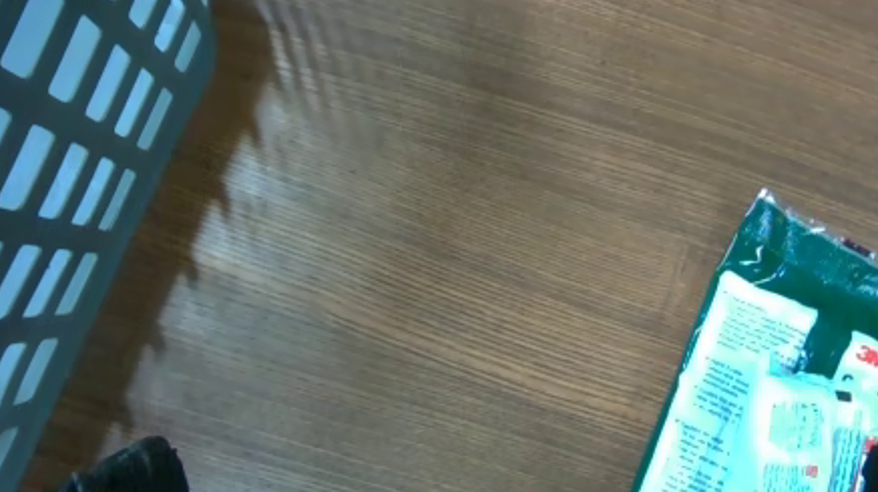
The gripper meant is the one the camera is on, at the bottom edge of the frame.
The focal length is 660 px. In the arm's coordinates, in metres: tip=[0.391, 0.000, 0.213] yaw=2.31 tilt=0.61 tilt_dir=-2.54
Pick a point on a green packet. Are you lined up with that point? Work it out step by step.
Green packet: pixel (816, 310)
Spot straight below the gripper: (480, 378)
Offset right in the image ≈ 0.167 m
Offset up in the image ≈ 0.035 m
Image right, in the arm's axes = (cos(yaw), sin(yaw)) = (cos(2.31), sin(2.31)) = (-0.674, 0.739)
Image up, in the arm's axes = (-sin(yaw), cos(yaw)) = (-0.739, -0.674)
Move = offset right × image right + offset up × image up = 0.167 × (-0.674, 0.739) + 0.035 × (-0.739, -0.674) = (-0.138, 0.100) m
Goal = tip + move = (0.391, 0.000) + (-0.138, 0.100) = (0.253, 0.100) m
Length of the move = √((-0.138)² + 0.100²) = 0.170 m
Lined up (within 0.02 m)? 0.170 ≥ 0.02, so no
